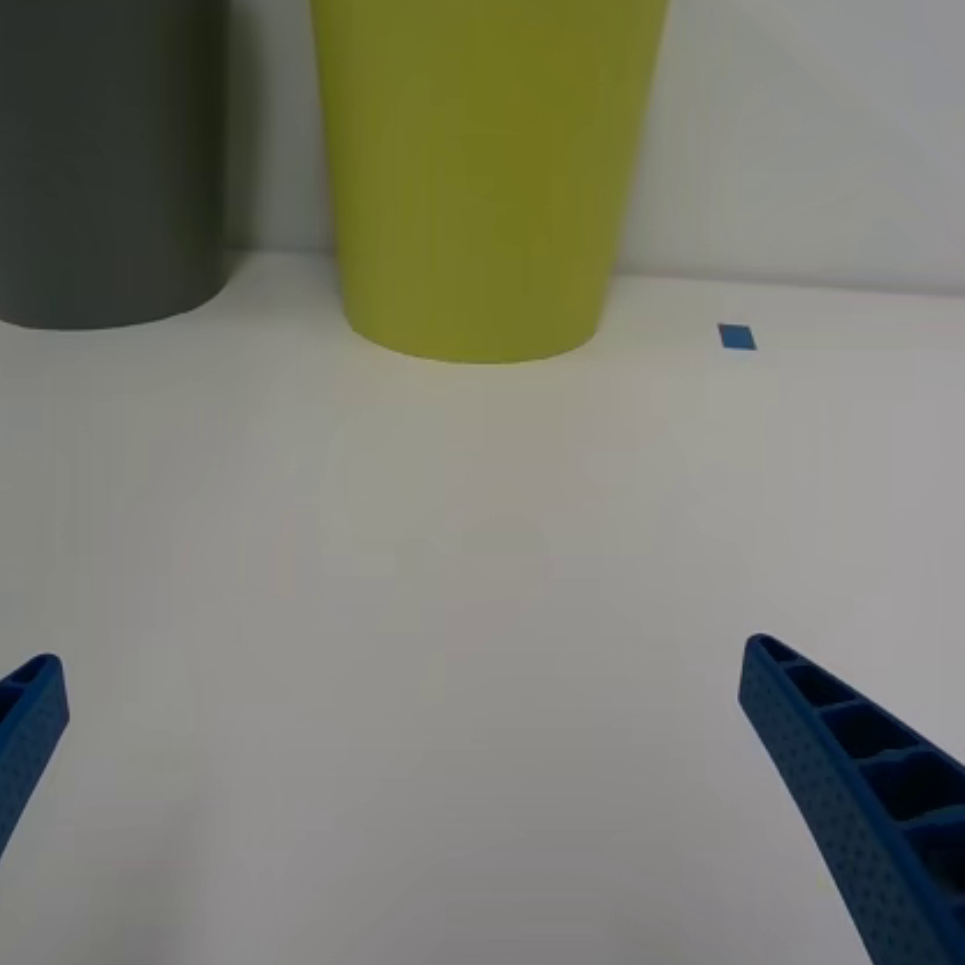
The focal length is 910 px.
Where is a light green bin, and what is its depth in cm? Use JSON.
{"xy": [481, 117], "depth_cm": 43.0}
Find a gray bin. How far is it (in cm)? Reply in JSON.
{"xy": [82, 105], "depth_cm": 47.0}
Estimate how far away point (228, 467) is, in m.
0.40
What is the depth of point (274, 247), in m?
0.68
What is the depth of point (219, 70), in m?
0.53
